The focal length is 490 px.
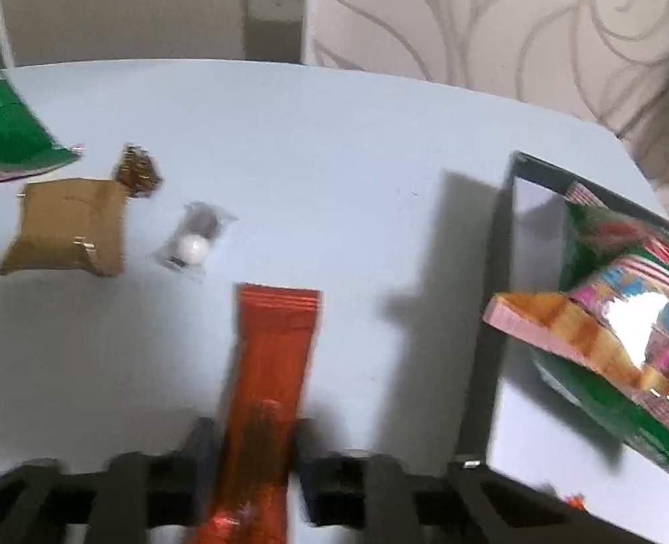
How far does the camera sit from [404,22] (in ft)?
1.52

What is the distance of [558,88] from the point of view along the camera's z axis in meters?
0.50

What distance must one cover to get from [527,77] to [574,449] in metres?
0.44

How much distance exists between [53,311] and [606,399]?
22.1cm

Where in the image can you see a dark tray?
(481, 386)

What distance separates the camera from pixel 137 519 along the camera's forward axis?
64 millimetres

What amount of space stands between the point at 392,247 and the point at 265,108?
14.6cm

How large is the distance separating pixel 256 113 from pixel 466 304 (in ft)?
0.61

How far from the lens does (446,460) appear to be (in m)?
0.17

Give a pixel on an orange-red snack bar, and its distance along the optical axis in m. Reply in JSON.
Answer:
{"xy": [270, 363], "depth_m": 0.167}

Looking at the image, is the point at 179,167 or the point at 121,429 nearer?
the point at 121,429

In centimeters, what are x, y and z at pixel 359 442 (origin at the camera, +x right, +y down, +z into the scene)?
(1.0, 6.0, 17.1)

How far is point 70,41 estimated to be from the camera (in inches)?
16.84

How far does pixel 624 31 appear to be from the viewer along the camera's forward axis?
0.43m

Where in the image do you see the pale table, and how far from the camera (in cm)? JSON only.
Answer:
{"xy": [323, 163], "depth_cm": 28.3}

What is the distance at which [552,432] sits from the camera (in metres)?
0.18

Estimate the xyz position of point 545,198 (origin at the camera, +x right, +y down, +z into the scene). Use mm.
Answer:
(113, -40, 248)

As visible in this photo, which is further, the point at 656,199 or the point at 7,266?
the point at 656,199

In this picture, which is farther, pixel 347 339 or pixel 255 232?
pixel 255 232

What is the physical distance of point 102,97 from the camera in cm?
31.8
